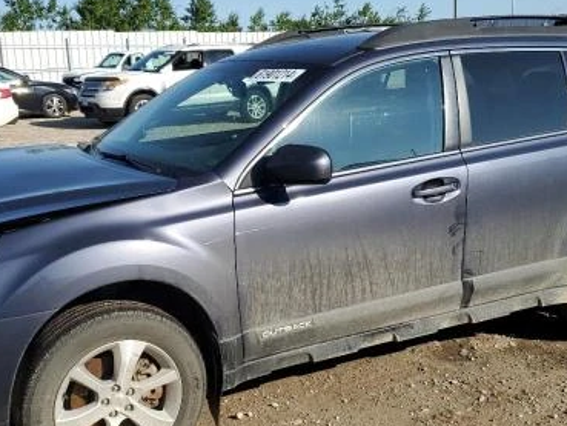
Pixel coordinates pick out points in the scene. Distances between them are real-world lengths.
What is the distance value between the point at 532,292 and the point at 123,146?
231 cm

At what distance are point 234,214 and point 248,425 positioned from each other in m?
1.07

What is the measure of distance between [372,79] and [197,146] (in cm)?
90

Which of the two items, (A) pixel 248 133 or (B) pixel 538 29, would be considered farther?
(B) pixel 538 29

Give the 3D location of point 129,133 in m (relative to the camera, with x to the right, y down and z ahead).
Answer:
(-0.85, -0.44, 4.28)

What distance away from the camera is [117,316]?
3.02 metres

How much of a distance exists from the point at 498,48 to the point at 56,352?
2763mm

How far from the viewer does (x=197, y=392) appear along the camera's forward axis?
3.25m

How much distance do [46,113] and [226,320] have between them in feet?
62.8

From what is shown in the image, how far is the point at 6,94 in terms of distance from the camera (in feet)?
53.8

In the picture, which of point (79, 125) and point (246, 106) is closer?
point (246, 106)

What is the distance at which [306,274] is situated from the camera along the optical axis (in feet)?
11.4

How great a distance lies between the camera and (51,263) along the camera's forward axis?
2890 millimetres

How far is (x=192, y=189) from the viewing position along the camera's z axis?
325 centimetres

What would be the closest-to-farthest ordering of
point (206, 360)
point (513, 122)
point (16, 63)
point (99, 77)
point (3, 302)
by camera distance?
point (3, 302) < point (206, 360) < point (513, 122) < point (99, 77) < point (16, 63)

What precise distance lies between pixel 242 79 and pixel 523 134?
1.50m

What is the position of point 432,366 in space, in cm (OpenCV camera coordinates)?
(82, 85, 429)

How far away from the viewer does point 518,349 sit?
453 cm

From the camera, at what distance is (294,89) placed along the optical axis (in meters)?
3.66

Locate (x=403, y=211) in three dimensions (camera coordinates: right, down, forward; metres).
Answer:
(0.56, -0.01, 3.67)

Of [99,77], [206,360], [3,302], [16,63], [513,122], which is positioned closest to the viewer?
[3,302]

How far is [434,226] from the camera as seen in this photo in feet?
12.4
